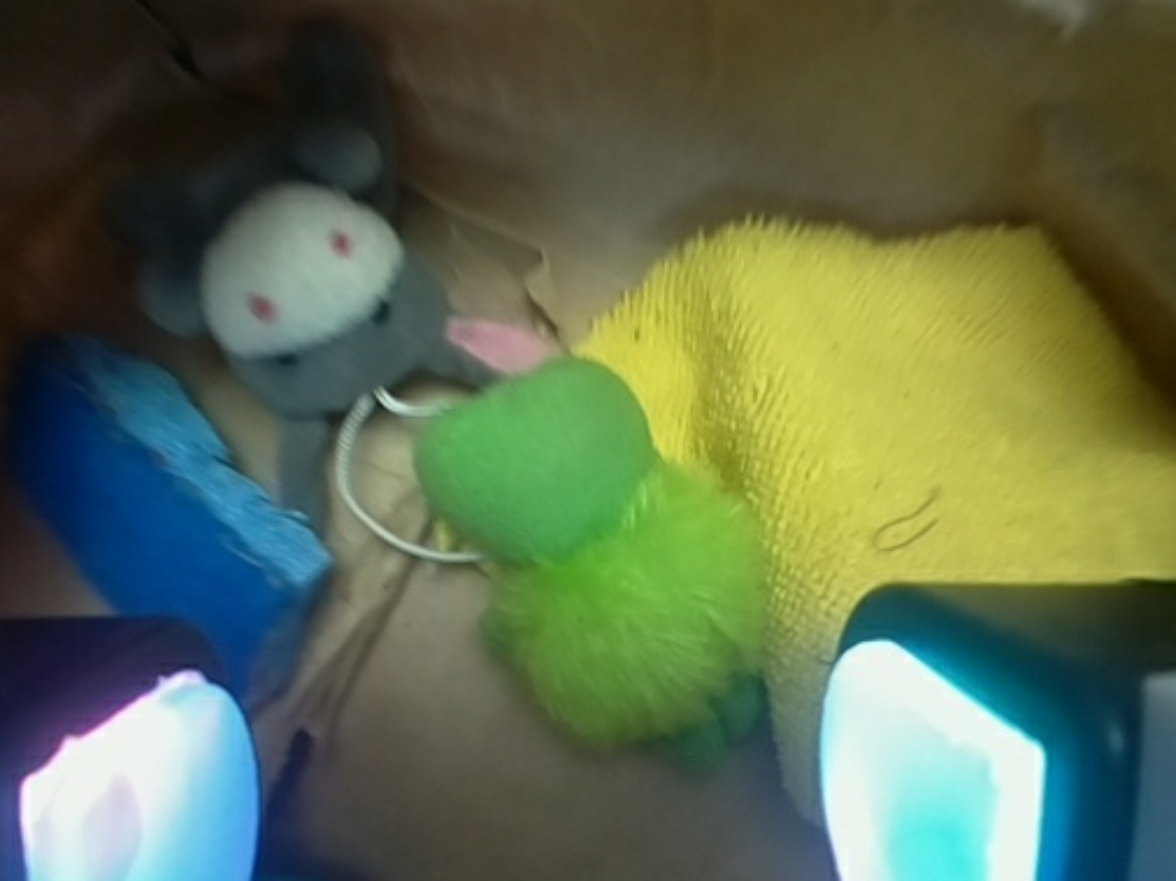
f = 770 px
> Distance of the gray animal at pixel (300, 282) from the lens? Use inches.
Maybe 4.6 inches.
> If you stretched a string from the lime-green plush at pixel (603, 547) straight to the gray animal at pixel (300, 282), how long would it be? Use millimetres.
The distance is about 60 millimetres.
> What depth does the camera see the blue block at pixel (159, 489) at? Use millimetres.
126 millimetres.
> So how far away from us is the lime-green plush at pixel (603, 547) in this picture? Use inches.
Close to 4.5 inches.
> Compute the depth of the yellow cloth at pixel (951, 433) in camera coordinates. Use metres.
Around 0.120 metres.
